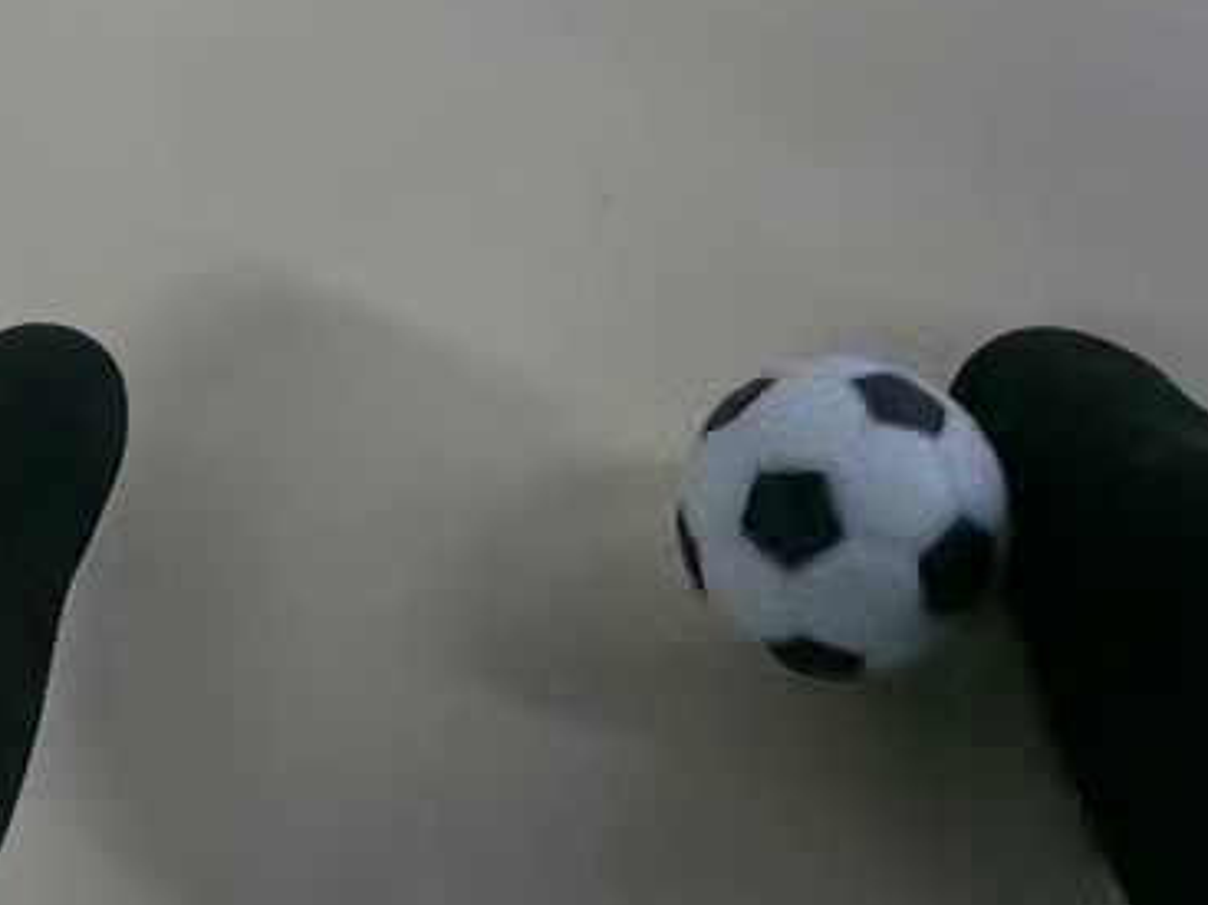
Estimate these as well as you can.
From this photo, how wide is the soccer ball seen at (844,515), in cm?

2.1 centimetres

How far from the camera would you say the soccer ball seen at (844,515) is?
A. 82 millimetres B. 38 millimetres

A

